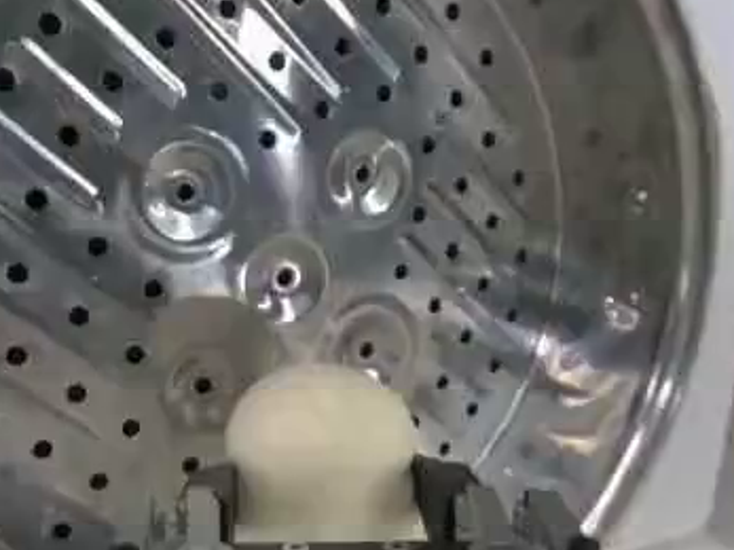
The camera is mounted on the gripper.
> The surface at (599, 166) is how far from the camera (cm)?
30.8
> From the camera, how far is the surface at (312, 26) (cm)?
25.2
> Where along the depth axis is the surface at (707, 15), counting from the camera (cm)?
57.8
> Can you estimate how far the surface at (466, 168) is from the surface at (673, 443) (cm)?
48.8
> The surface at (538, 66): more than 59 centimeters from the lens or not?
No
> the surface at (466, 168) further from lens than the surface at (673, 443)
No
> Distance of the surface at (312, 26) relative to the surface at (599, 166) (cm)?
13.8
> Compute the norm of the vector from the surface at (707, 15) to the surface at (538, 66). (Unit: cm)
35.2
